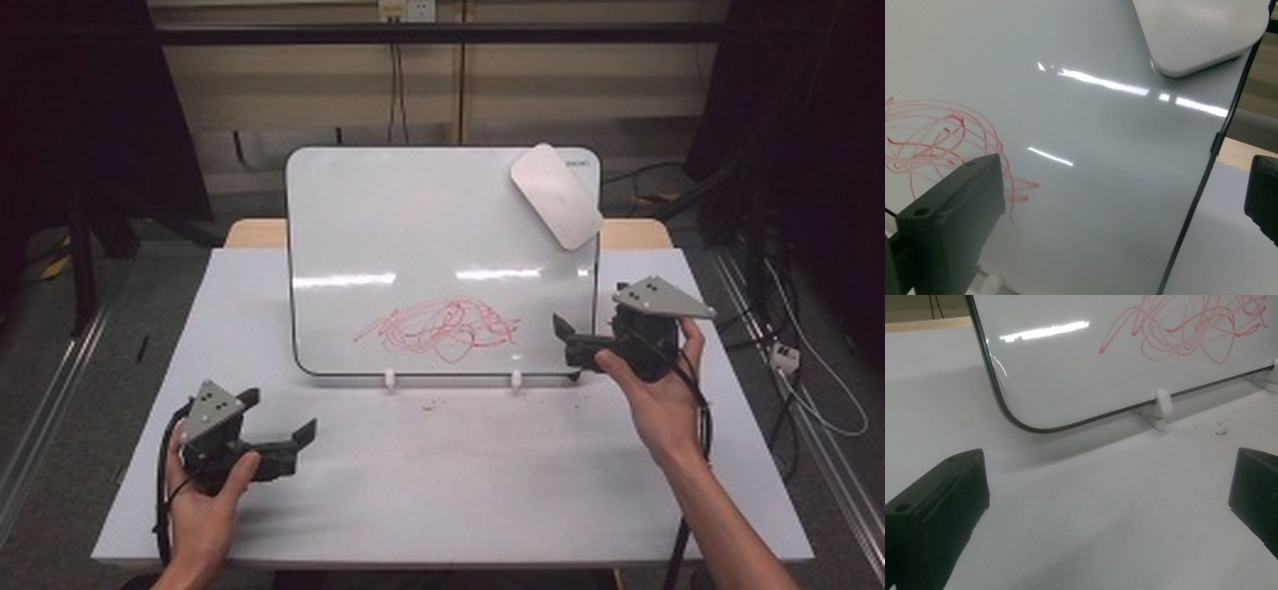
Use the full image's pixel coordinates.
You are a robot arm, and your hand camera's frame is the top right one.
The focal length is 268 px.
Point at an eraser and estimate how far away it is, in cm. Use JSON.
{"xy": [1201, 31], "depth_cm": 14.3}
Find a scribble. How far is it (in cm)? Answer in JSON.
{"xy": [932, 142], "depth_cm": 21.5}
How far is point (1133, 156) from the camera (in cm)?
16.8
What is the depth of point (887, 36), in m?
0.241
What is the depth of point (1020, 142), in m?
0.192
